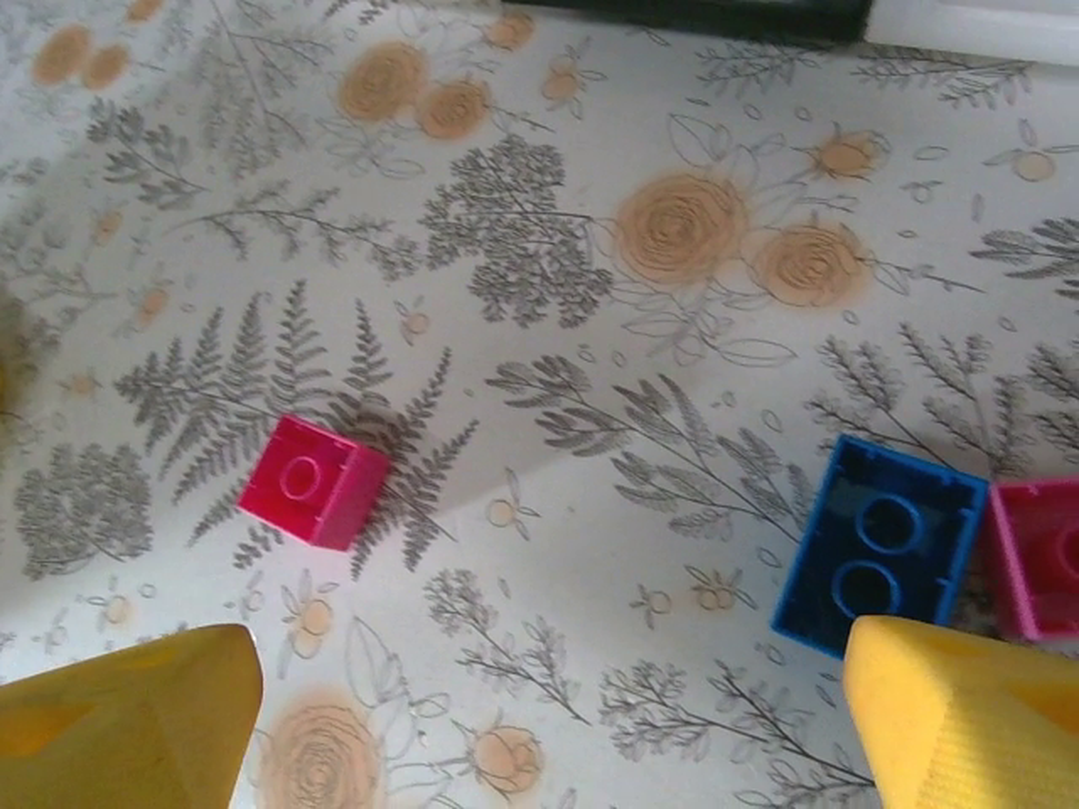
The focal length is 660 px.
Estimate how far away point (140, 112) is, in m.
0.313
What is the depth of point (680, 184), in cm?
21.2
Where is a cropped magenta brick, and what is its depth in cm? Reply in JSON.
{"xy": [1037, 557], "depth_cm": 14.0}
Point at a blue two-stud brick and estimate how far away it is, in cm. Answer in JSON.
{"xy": [880, 543], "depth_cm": 14.9}
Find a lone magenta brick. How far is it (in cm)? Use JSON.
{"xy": [311, 482], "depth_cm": 19.4}
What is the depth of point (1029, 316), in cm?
16.9
